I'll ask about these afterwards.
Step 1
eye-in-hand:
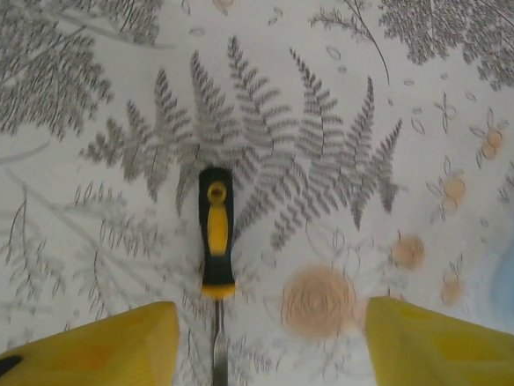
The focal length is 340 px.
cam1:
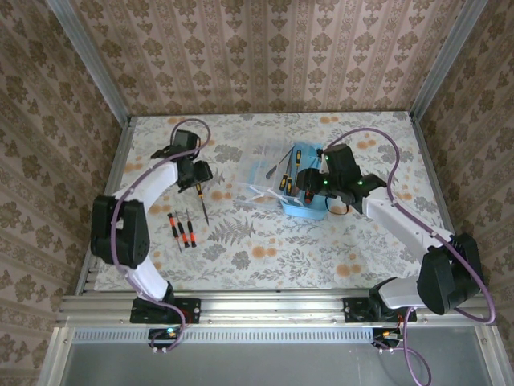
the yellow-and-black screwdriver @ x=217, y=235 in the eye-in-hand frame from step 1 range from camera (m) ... 0.15
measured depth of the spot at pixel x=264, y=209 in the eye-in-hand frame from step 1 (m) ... 0.17
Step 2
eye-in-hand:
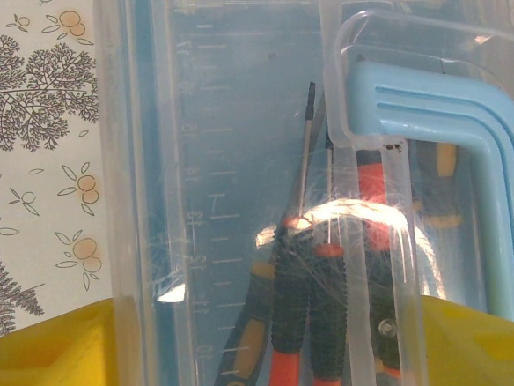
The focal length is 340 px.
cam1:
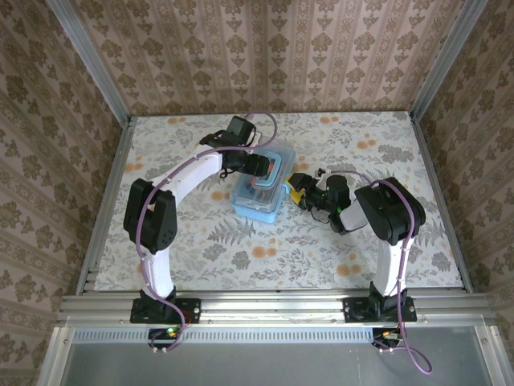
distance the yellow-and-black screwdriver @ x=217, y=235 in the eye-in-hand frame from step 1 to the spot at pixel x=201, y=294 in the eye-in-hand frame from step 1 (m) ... 0.04
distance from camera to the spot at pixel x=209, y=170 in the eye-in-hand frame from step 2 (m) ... 0.20
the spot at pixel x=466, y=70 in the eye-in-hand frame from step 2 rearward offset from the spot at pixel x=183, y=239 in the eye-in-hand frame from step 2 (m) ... 0.04
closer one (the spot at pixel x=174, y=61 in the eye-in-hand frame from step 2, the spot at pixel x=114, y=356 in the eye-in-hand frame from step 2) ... spot at pixel x=114, y=356 in the eye-in-hand frame from step 2
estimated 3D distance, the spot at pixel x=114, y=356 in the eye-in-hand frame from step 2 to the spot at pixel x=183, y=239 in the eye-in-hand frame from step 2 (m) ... 0.11
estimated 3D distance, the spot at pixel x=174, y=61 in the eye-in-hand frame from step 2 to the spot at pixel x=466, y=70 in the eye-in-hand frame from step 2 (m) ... 0.20
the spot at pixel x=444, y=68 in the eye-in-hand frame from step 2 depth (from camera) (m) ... 0.24
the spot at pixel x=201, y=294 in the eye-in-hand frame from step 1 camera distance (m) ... 0.17
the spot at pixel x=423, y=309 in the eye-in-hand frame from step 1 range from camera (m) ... 0.08
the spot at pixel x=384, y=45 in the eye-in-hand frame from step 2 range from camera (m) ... 0.23
